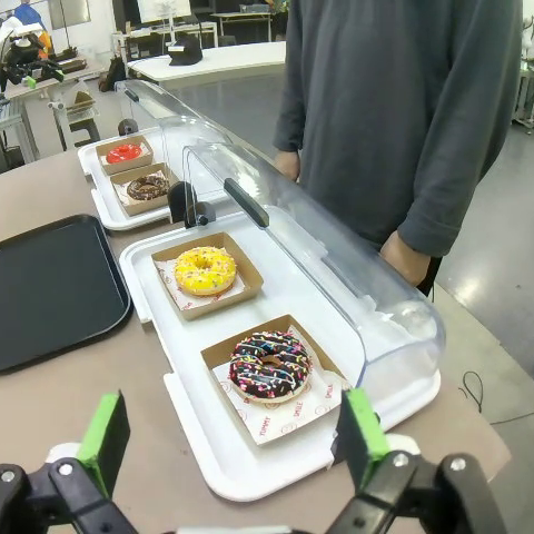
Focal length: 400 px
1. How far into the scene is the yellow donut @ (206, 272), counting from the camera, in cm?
Around 58 cm.
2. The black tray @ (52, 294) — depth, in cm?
Looks like 62 cm.
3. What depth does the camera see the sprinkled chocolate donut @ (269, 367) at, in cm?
That's 44 cm.
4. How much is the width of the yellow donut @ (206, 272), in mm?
Probably around 89 mm.
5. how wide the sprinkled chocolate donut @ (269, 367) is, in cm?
It measures about 9 cm.
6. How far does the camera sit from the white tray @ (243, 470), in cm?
Depth: 38 cm.
